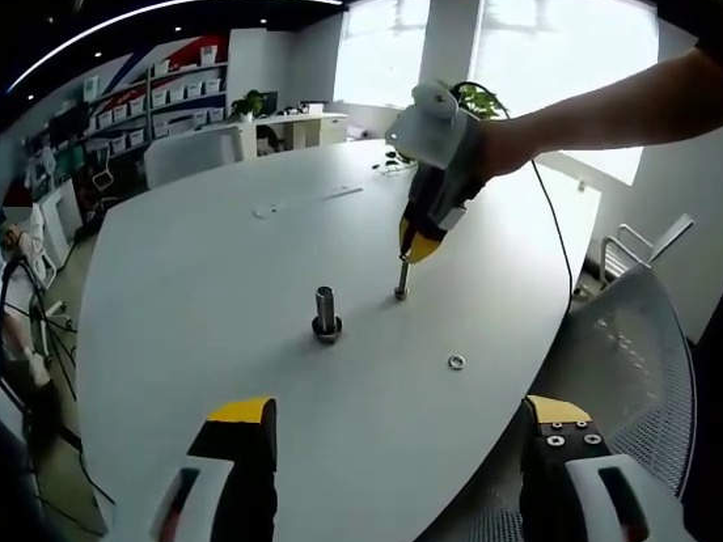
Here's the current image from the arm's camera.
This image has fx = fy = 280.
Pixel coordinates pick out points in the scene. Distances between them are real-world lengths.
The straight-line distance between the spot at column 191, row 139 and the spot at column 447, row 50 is 282.7 cm.
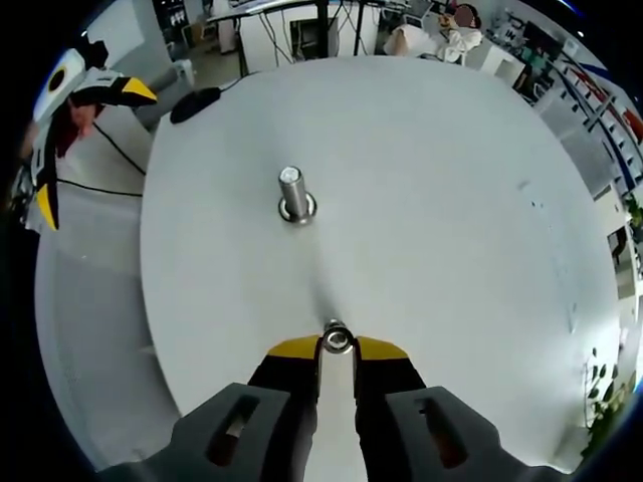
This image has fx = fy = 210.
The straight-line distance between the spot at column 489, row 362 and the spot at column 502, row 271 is 11.0 cm.
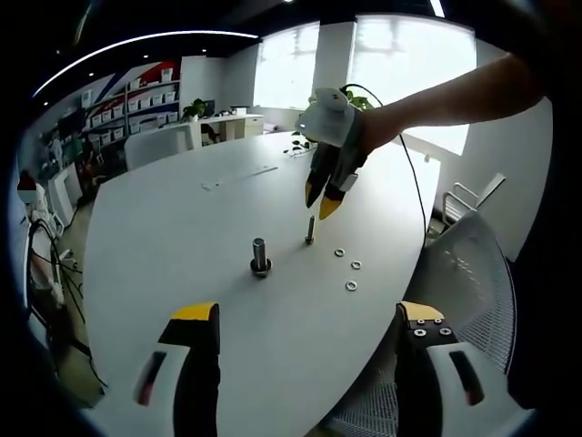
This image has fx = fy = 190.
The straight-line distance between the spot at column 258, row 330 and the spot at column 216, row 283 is 10.7 cm.
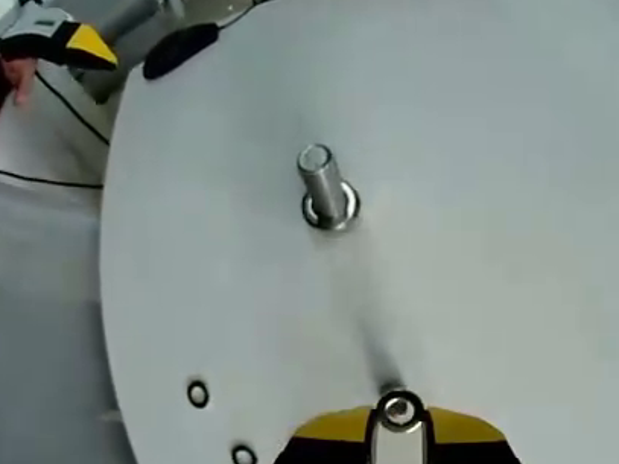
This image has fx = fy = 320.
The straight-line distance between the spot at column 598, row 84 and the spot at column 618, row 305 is 25.5 cm.
